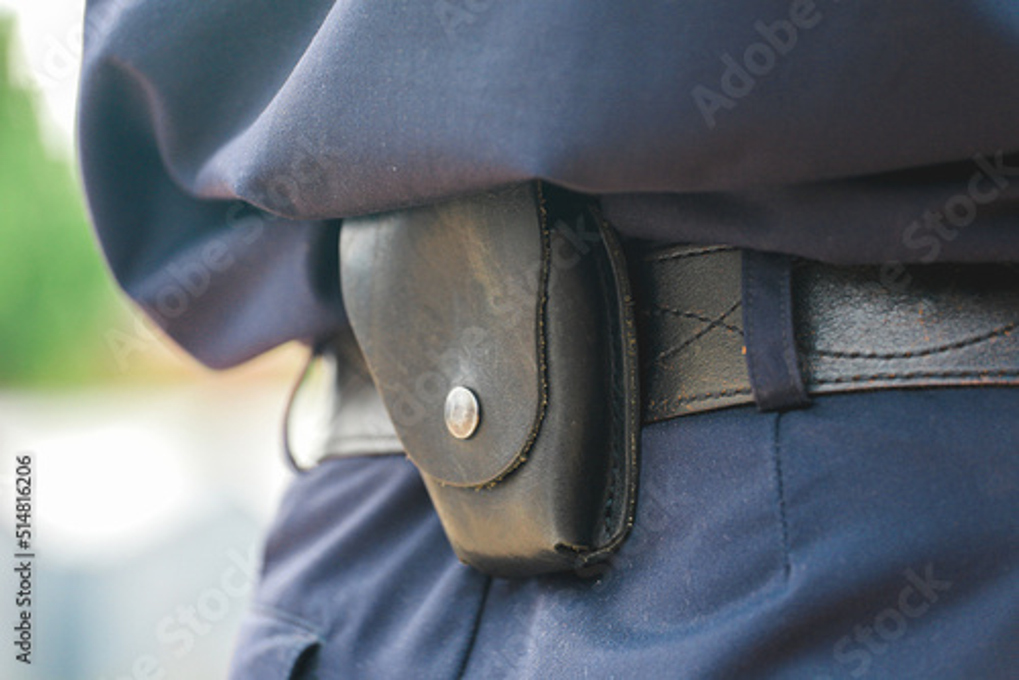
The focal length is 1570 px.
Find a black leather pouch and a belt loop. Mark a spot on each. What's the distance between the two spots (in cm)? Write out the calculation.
Black leather pouch: at (516, 367), depth ≈ 49.1 cm
Belt loop: at (771, 332), depth ≈ 44.9 cm
Difference in the image plane ≈ 7.4 cm
Depth difference = 49.1 - 44.9 = 4.2 cm
Distance = sqrt(difference in the image plane^2 + depth difference^2) = sqrt(7.4^2 + 4.2^2) = 8.5 cm
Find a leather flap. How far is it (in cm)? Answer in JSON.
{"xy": [455, 324], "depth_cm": 50.9}
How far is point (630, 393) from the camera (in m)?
0.481
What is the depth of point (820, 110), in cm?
42.6
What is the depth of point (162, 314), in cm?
66.0
